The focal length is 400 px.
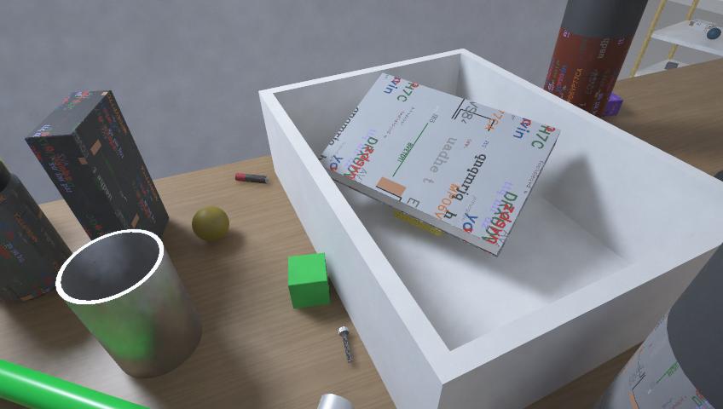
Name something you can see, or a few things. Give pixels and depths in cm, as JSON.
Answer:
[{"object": "box", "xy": [98, 166], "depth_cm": 35.7}, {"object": "ball", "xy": [211, 223], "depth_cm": 43.9}, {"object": "block", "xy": [308, 280], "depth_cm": 37.0}, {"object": "book", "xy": [441, 159], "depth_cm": 42.8}]

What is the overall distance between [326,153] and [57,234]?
29.3 cm

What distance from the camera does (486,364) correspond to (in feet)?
0.718

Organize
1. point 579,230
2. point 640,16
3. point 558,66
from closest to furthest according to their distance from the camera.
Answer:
point 579,230 → point 640,16 → point 558,66

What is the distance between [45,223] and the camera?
0.398m

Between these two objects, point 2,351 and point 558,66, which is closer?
point 2,351

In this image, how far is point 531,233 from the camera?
1.490 feet

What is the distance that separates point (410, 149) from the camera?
0.441 m

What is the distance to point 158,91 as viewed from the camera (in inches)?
32.69

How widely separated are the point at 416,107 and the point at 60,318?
42.6cm

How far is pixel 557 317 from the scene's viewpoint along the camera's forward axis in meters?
0.237

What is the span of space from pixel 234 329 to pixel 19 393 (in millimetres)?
162

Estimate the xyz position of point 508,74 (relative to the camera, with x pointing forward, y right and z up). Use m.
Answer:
(0.505, 0.185, 0.163)

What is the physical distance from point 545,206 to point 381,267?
30.5 centimetres

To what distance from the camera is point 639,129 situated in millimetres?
626

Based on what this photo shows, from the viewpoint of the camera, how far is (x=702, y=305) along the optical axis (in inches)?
6.55

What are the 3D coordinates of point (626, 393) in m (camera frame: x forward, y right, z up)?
(0.217, 0.143, -0.102)

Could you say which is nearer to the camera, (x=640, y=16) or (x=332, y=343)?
(x=332, y=343)
